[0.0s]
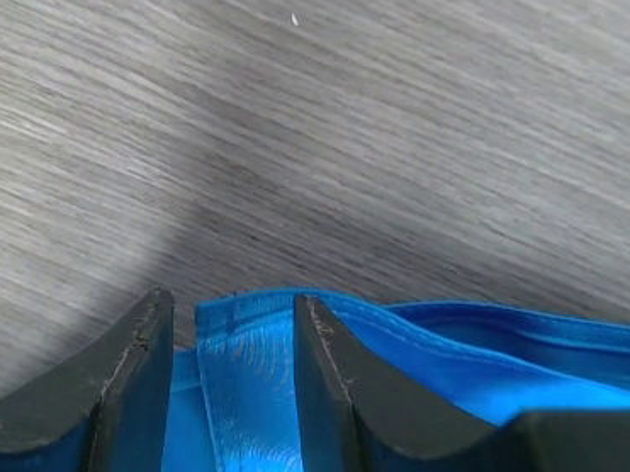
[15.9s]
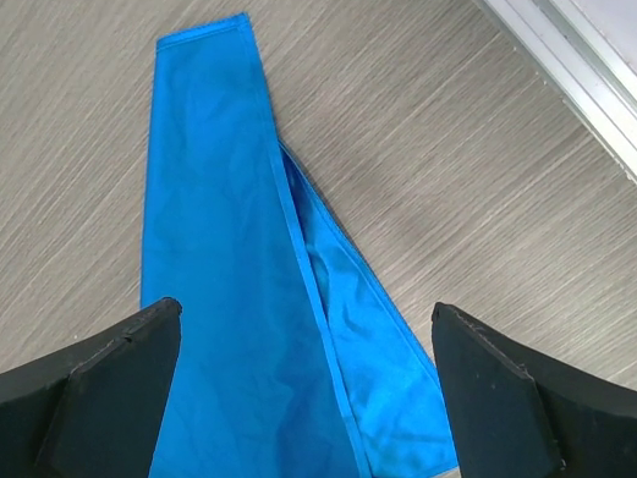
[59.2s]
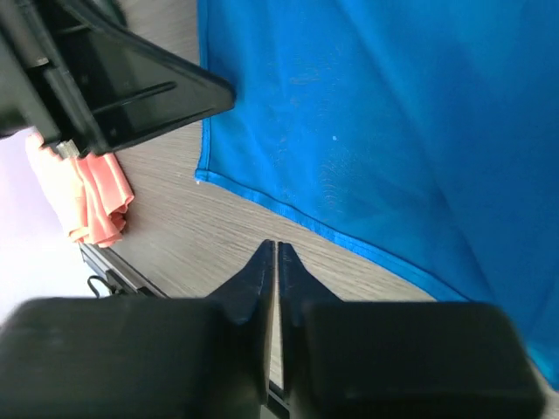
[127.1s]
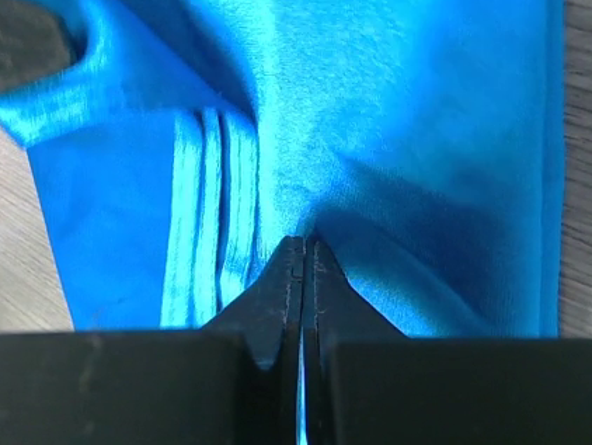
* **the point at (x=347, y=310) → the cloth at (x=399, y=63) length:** 0.05 m
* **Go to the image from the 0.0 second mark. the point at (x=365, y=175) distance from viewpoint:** 0.20 m
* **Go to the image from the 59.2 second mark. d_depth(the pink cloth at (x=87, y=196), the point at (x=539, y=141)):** 0.33 m
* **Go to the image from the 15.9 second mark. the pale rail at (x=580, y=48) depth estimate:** 0.32 m
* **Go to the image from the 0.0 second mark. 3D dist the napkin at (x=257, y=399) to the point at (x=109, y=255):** 0.07 m
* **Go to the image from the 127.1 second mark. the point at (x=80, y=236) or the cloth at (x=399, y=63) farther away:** the point at (x=80, y=236)
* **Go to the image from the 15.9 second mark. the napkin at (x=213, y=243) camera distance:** 0.38 m
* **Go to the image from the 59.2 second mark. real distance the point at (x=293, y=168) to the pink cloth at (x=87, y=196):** 0.35 m
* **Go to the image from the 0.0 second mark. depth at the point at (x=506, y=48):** 0.19 m
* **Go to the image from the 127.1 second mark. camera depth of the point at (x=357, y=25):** 0.11 m
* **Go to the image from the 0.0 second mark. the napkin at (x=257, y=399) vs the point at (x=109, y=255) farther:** the point at (x=109, y=255)
